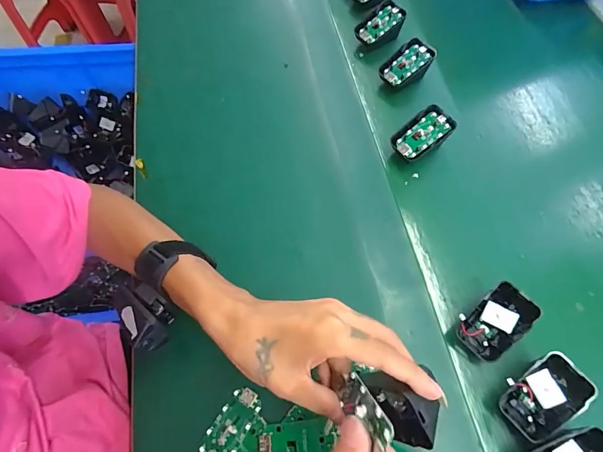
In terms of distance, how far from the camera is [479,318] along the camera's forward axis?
1.114ft

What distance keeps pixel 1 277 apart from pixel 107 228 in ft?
0.324

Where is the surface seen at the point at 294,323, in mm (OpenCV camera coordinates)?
(-5, 66, 243)

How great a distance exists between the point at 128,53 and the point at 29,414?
0.627 metres

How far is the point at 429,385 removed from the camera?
0.228 meters

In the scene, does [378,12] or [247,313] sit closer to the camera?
[247,313]

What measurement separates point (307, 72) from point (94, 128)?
1.606 feet

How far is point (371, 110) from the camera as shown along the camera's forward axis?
0.478m

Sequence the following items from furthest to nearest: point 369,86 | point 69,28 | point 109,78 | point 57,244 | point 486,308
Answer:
1. point 69,28
2. point 109,78
3. point 369,86
4. point 486,308
5. point 57,244

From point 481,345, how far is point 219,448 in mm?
254

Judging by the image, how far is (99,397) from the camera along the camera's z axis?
380 millimetres

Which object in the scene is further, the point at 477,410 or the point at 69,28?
the point at 69,28

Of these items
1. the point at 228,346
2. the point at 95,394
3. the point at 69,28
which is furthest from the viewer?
the point at 69,28

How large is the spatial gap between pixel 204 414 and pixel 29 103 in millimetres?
767

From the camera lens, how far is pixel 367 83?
0.502 metres

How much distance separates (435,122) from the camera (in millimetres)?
421

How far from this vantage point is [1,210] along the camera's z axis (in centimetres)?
25.7

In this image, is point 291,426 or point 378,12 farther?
point 378,12

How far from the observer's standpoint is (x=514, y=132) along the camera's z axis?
0.456 meters

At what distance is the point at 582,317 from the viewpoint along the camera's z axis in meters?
0.433

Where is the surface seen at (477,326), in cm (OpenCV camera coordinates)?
(16.7, 9.6, 34.0)

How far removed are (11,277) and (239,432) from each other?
243 millimetres

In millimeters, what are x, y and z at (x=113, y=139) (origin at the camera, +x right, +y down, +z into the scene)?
(-384, -176, 729)
